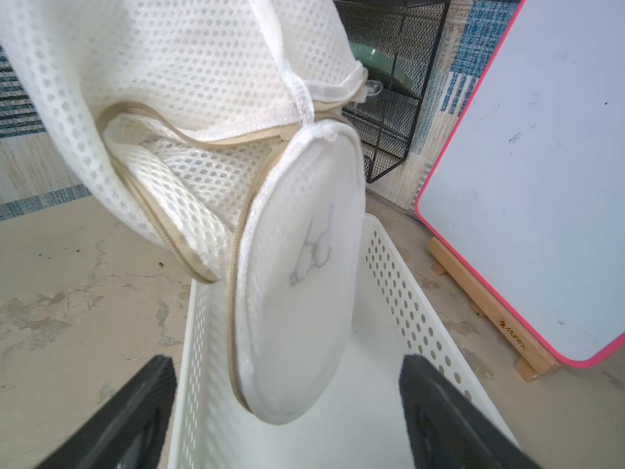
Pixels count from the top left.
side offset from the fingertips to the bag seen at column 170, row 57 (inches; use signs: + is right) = -2.2
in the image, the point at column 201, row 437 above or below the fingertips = below
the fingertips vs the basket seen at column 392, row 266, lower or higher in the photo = lower
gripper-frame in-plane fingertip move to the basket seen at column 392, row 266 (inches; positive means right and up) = [+5.3, -5.6]
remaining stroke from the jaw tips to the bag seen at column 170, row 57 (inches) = 3.5
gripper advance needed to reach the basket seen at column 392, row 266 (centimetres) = 24.4
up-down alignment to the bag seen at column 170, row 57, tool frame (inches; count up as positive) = +3.4
